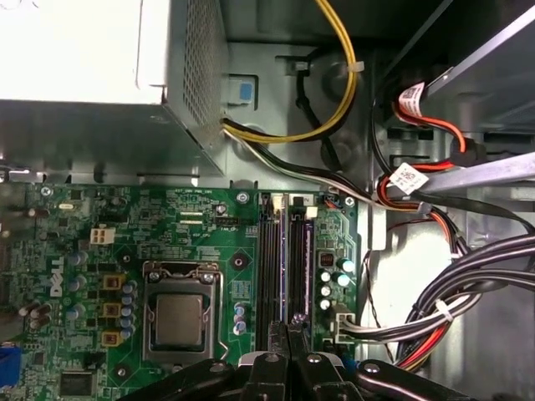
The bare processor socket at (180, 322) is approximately 3.0 cm in width.
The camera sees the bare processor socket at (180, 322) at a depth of 21.5 cm.
